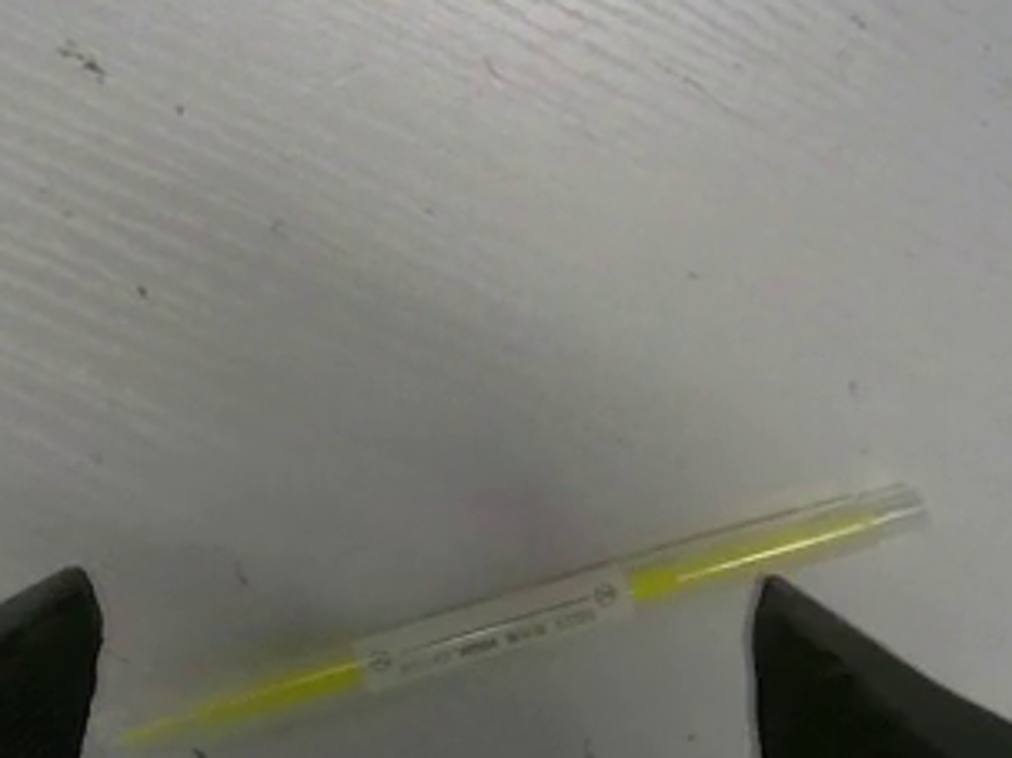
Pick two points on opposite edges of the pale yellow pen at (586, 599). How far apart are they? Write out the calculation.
True span ~ 14.8 cm
Edges: (118, 740), (915, 501)
Span in pixels = sqrt((915 - 118)**2 + (740 - 501)**2) = 832 px
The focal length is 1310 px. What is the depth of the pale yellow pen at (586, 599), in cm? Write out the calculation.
Distance = focal length * true span / span in pixels = 1310 * 14.8 / 832 = 23.3 cm
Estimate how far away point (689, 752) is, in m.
0.242
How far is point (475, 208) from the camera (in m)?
0.213
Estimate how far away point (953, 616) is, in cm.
23.7
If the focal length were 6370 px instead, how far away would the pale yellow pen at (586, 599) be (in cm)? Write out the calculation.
Distance = focal length * true span / span in pixels = 6370 * 14.8 / 832 = 113.3 cm
